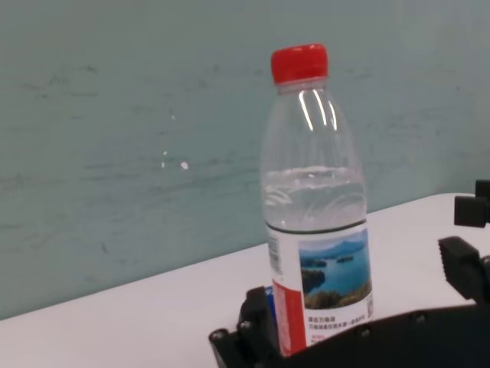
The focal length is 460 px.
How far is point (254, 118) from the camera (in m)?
0.578
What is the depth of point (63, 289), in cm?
49.8
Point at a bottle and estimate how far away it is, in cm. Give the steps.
Location: (311, 180)
Endpoints: (263, 204), (365, 191)
Span in pixels = sqrt((365 - 263)^2 + (204 - 191)^2) = 103 px
True span: about 5.9 cm
Distance = focal length * true span / span in pixels = 460 * 5.9 / 103 = 26.3 cm
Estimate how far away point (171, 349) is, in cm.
38.6
